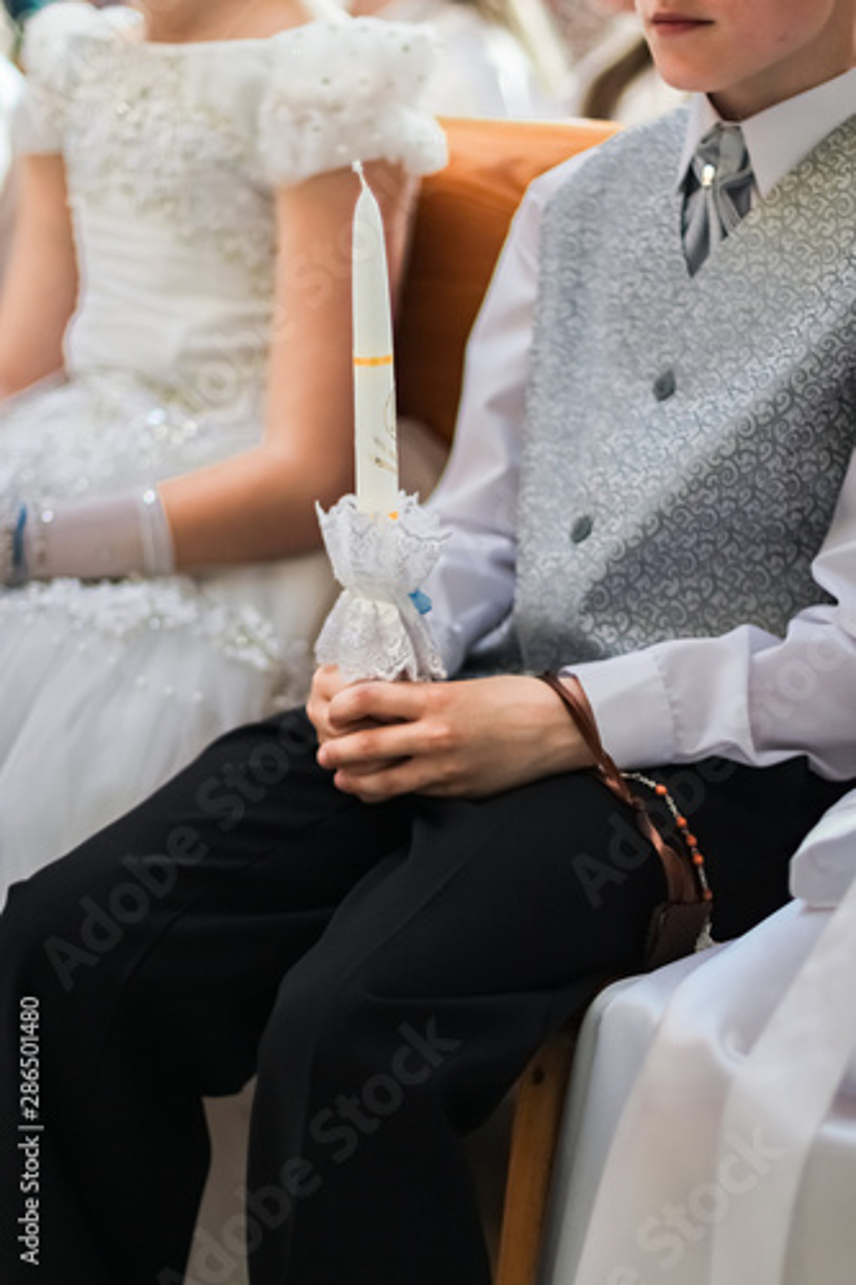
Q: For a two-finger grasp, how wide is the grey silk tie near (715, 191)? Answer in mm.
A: 40 millimetres
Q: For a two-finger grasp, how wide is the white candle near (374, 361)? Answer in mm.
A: 20 millimetres
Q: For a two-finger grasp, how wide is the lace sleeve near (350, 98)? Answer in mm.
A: 127 millimetres
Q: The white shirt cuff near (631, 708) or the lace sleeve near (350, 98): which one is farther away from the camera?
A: the lace sleeve
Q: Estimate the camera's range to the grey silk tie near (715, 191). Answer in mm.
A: 1777 millimetres
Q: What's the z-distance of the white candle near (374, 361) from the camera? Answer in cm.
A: 159 centimetres
